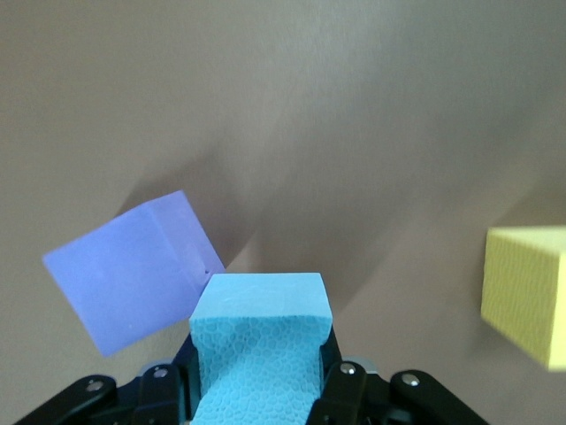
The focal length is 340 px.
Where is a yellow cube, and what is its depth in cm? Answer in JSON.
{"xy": [523, 298], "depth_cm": 19.3}
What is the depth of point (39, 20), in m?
0.204
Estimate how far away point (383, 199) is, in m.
0.220
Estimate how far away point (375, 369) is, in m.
0.218
